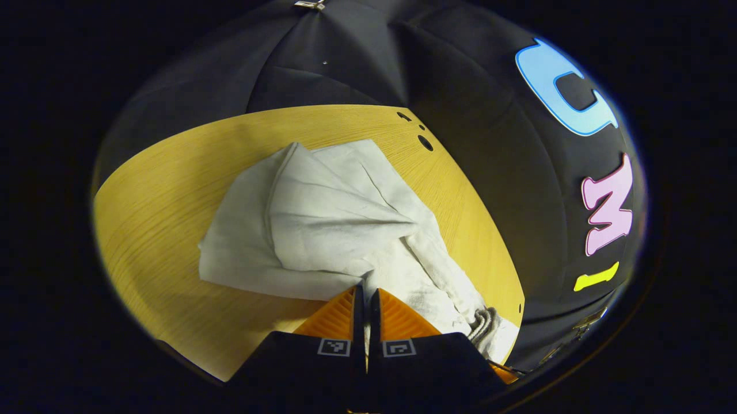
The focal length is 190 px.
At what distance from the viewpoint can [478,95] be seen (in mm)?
313

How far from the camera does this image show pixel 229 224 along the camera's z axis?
0.104 meters

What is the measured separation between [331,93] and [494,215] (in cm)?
65.5

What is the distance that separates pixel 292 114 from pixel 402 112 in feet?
1.131

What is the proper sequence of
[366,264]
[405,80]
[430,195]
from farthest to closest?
[405,80], [430,195], [366,264]

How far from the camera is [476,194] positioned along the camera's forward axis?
0.469m

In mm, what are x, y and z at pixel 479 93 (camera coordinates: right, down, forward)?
(277, -328, 305)

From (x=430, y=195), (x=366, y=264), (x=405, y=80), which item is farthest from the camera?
(x=405, y=80)

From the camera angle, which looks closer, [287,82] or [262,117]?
[262,117]

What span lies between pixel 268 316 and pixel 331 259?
0.071 m

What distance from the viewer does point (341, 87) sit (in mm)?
405

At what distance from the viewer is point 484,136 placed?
1.268ft

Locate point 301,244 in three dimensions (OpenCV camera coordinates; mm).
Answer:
(-48, 28, 123)

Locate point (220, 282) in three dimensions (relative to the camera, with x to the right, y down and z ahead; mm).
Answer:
(-101, 56, 86)

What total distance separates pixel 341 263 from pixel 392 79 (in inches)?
21.89

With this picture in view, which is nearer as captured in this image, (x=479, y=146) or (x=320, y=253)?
(x=320, y=253)

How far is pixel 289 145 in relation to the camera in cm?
15.7

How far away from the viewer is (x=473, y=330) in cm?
17.7

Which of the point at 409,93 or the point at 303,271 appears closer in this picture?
the point at 303,271

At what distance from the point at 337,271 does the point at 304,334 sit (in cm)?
7.1

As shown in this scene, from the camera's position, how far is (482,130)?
1.246 feet

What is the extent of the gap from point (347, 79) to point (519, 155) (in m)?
0.520

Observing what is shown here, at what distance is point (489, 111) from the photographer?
1.075ft
